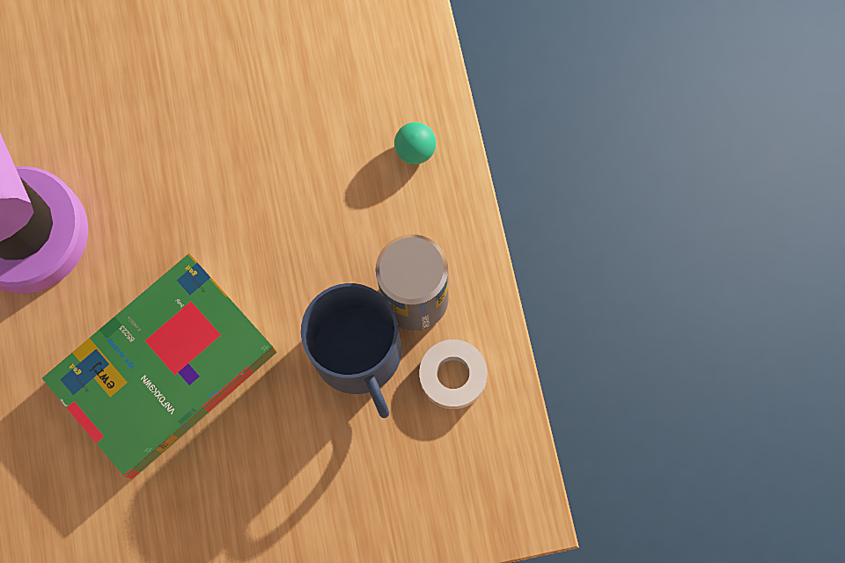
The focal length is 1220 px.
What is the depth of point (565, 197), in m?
2.045
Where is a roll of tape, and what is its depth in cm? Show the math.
Location: (446, 354)
Opposite edges: (452, 339), (452, 408)
Span in the image = 408 - 339 = 69 px
Real span ≈ 6.7 cm
Depth = focal length * real span / span in the image = 1220 * 6.7 / 69 = 118.5 cm
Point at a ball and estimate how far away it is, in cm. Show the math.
Location: (415, 142)
Opposite edges: (394, 143), (436, 143)
Span in the image = 436 - 394 = 42 px
Real span ≈ 4.2 cm
Depth = focal length * real span / span in the image = 1220 * 4.2 / 42 = 122.0 cm
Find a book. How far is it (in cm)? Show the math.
Location: (158, 366)
Opposite edges: (85, 430), (233, 302)
Span in the image = sqrt((233 - 85)^2 + (430 - 302)^2) = 196 px
Real span ≈ 18.5 cm
Depth = focal length * real span / span in the image = 1220 * 18.5 / 196 = 115.2 cm
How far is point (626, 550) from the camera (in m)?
1.902
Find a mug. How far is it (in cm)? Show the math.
Location: (353, 340)
Opposite edges: (340, 390), (362, 285)
Span in the image = sqrt((362 - 340)^2 + (390 - 285)^2) = 107 px
Real span ≈ 10.3 cm
Depth = focal length * real span / span in the image = 1220 * 10.3 / 107 = 117.4 cm
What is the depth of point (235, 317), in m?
1.191
